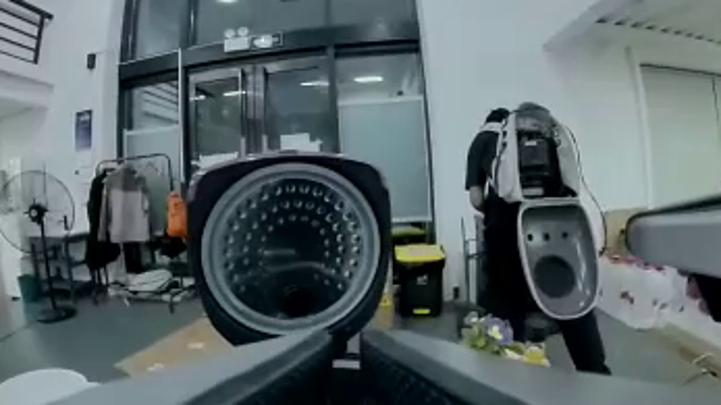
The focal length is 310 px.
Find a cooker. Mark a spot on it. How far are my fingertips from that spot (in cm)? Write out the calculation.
Where the fingertips would meet: pixel (362, 324), depth ≈ 11.0 cm
Cooker: pixel (289, 241), depth ≈ 39.3 cm
Forward = object depth − fingertip depth = 39.3 − 11.0 = 28.3 cm
Right of the fingertips ≈ -7.4 cm
Down from the fingertips ≈ 2.5 cm
Straight-line distance = √(forward² + right² + down²) = √(28.3² + (-7.4)² + 2.5²) = 29.4 cm
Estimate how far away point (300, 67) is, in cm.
307.8
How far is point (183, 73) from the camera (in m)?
3.122
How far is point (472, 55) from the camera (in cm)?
264.4
